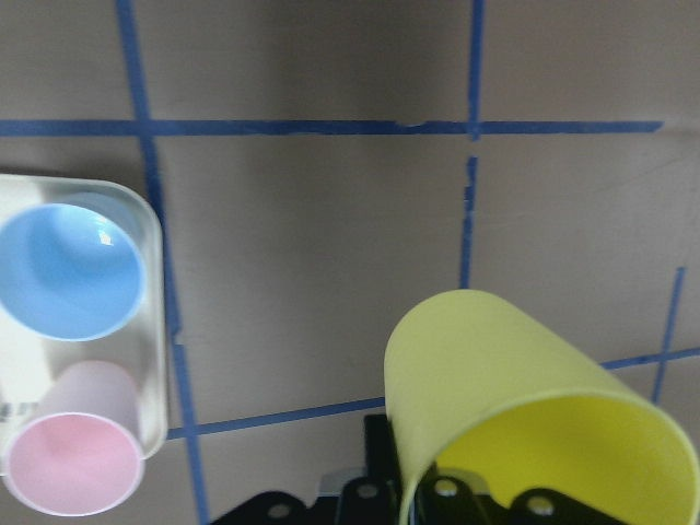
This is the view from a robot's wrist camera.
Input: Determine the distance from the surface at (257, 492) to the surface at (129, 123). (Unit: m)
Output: Looks like 0.33 metres.
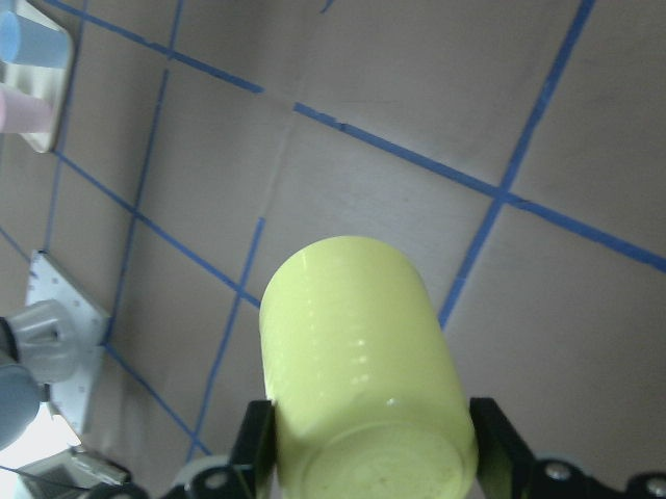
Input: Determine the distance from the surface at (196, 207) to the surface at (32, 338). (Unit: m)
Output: Looks like 0.40 metres.
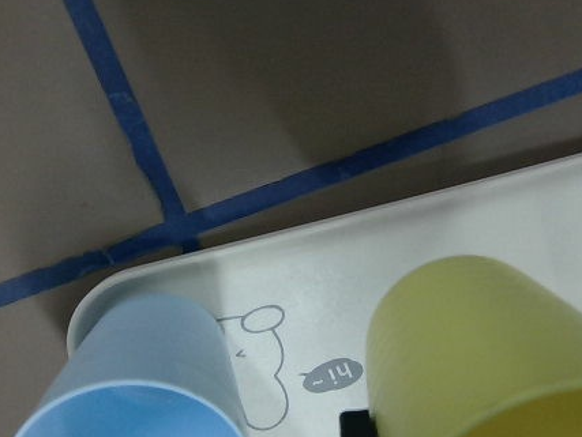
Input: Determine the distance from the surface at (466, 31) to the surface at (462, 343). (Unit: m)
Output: Looks like 0.16 metres.
